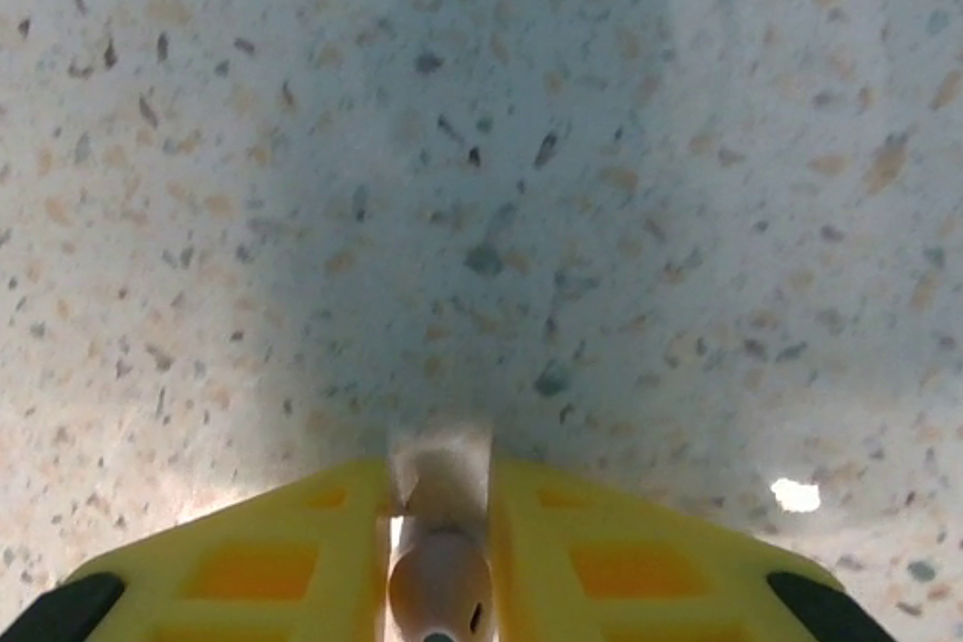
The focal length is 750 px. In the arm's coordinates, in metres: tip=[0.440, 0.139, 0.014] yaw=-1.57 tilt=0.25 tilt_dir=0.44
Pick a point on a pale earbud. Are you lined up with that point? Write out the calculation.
Pale earbud: at (442, 585)
Spot straight below the gripper: (439, 488)
Gap right in the image ≈ 0.001 m
Gap up in the image ≈ -0.007 m
Image right, in the arm's axes = (cos(yaw), sin(yaw)) = (cos(-1.57), sin(-1.57)) = (0.001, -1.000)
Image up, in the arm's axes = (-sin(yaw), cos(yaw)) = (1.000, 0.001)
Move = gap right * image right + gap up * image up = 0.001 * (0.001, -1.000) + (-0.007) * (1.000, 0.001) = (-0.007, -0.001) m
Goal = tip + move = (0.440, 0.139) + (-0.007, -0.001) = (0.433, 0.138) m
Length of the move = sqrt((-0.007)^2 + (-0.001)^2) = 0.007 m
Lined up (within 0.02 m)? 0.007 < 0.02, so yes
